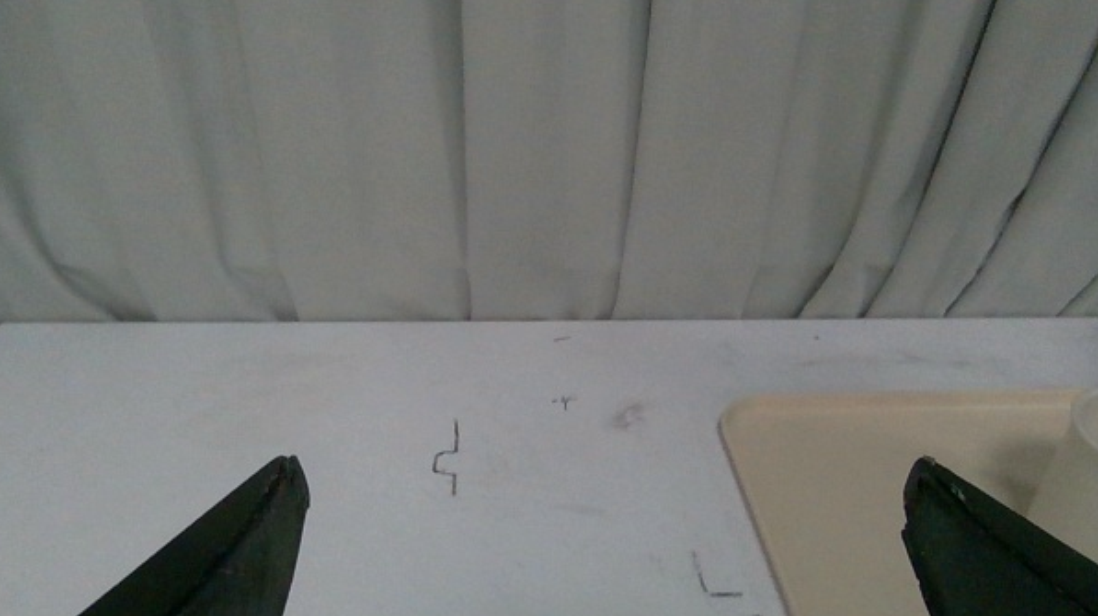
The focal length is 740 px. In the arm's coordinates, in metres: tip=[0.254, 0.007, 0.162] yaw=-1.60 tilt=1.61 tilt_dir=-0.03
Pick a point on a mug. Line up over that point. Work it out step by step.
Mug: pixel (1087, 473)
Where the gripper would land: below the image
Offset right in the image ≈ 0.282 m
Offset up in the image ≈ 0.205 m
Image right, in the arm's axes = (cos(yaw), sin(yaw)) = (cos(-1.60), sin(-1.60)) = (-0.029, -1.000)
Image up, in the arm's axes = (-sin(yaw), cos(yaw)) = (1.000, -0.029)
Move = offset right × image right + offset up × image up = 0.282 × (-0.029, -1.000) + 0.205 × (1.000, -0.029) = (0.197, -0.288) m
New position = tip + move = (0.254, 0.007) + (0.197, -0.288) = (0.451, -0.281) m
Distance to move = √(0.197² + (-0.288)²) = 0.349 m
Lined up already (within 0.02 m)? 0.349 ≥ 0.02, so no
